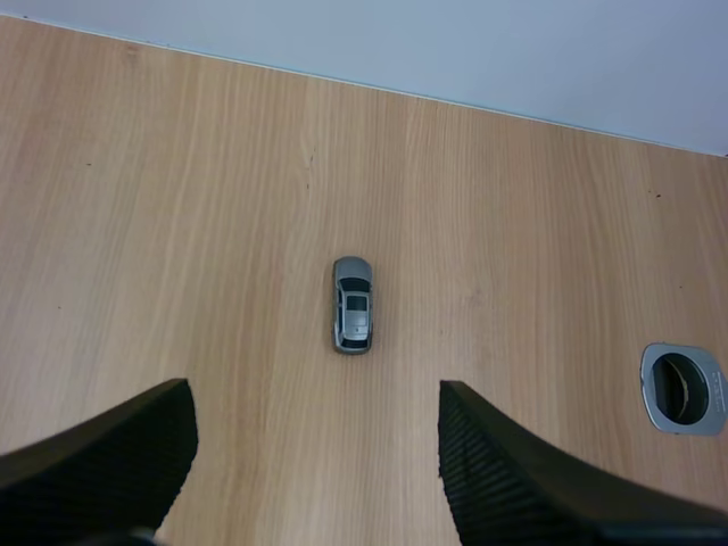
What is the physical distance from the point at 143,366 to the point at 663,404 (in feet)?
1.245

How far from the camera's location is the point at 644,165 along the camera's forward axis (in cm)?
40.0

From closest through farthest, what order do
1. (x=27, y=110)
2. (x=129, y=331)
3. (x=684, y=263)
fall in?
(x=129, y=331), (x=27, y=110), (x=684, y=263)

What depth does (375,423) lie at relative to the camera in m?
0.295

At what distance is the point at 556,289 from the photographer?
0.349m

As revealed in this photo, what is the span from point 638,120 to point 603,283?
15.2 centimetres

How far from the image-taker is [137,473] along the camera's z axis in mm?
88

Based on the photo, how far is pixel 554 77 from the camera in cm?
34.0

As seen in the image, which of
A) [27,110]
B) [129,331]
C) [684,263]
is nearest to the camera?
[129,331]

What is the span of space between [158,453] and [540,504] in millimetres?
79

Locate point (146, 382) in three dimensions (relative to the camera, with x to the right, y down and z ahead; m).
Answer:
(-0.137, 0.065, 0.272)

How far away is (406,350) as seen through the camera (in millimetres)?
311

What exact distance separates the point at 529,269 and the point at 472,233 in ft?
0.176

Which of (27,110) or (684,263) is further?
(684,263)

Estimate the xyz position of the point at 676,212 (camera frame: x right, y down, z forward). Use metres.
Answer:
(0.279, -0.059, 0.394)

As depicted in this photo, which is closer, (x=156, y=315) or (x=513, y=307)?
(x=156, y=315)

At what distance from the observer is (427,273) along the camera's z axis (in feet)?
1.083

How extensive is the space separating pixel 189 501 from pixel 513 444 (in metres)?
0.248

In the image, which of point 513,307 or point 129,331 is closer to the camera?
point 129,331

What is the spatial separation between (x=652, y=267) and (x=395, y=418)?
258 mm

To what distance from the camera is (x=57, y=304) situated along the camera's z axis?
274mm

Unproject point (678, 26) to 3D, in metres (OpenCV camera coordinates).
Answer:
(0.205, -0.165, 0.288)

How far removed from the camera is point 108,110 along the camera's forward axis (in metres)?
0.312
